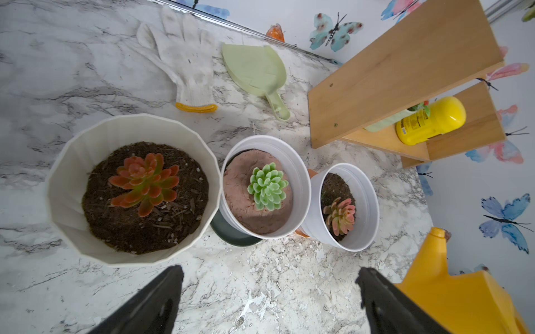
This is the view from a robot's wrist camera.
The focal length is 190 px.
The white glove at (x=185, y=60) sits 39.2 cm from the gripper's fingertips.
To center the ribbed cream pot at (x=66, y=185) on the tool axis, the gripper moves 18.2 cm left and 0.1 cm up.
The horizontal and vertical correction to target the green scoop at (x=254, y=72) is 3.5 cm left and 8.1 cm up.
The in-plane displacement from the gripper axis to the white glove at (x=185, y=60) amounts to 16.0 cm left and 10.1 cm up.
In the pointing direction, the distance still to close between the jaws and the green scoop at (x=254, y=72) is 41.4 cm.
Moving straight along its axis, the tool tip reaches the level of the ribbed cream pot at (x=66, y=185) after 8.1 cm.
